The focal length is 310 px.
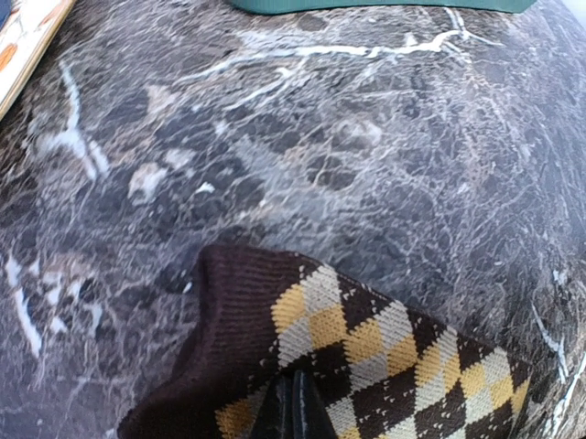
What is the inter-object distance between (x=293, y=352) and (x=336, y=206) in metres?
0.055

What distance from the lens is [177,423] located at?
82 mm

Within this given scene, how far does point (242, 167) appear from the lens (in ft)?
0.374

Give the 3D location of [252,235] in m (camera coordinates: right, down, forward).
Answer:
(-0.012, 0.005, 0.109)

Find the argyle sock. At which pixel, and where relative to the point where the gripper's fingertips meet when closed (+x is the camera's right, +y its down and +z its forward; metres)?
(366,351), offset (0.024, -0.012, 0.001)

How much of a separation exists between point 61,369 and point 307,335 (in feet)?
0.297

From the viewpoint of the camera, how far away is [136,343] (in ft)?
0.307

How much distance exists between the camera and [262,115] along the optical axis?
0.120m

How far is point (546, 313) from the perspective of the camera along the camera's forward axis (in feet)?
0.421

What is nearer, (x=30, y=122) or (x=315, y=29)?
(x=30, y=122)

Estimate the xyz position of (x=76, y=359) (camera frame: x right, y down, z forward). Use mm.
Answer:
(-75, 50, 87)

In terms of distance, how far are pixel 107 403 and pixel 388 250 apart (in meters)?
0.120

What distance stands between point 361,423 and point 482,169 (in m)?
0.130

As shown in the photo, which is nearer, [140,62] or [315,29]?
[140,62]

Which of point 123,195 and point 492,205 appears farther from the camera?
point 492,205

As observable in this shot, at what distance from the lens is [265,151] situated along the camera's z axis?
117 millimetres

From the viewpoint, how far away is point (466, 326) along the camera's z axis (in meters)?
0.117

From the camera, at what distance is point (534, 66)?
0.177m
